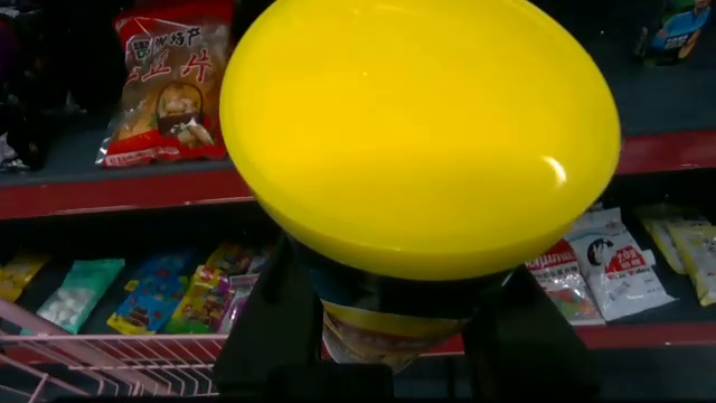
What is the depth value of pixel (83, 339) (cm)? Looks like 53 cm.
Along the viewing direction, how far away is pixel (622, 45) (cm)? That's 56 cm.
Camera-to-pixel (576, 17) range (cm)? 60 cm from the camera.
ok so pixel (252, 254) and pixel (195, 187), which one is further away from the camera in this shot Farther: pixel (252, 254)
From pixel (83, 339), how far is pixel (252, 254) (cm)? Looks like 39 cm.
